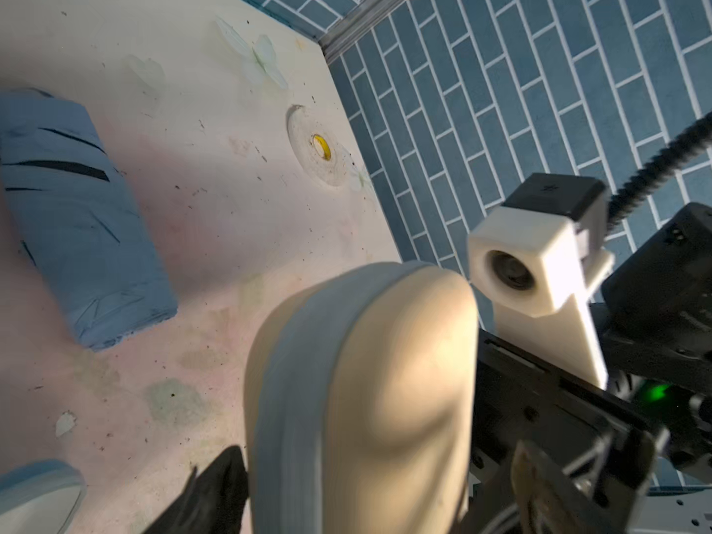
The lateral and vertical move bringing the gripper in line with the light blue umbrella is 188mm left and 16mm up.
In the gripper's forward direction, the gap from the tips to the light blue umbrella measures 132mm.
